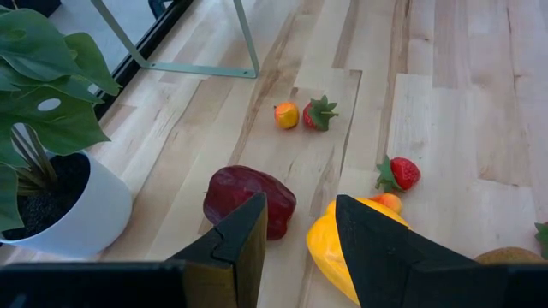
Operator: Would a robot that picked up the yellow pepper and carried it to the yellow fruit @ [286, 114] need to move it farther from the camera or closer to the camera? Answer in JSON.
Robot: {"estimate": "farther"}
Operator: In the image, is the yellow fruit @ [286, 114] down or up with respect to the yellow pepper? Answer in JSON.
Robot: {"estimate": "up"}
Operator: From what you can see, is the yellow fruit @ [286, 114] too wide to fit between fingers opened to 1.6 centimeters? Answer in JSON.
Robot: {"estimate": true}
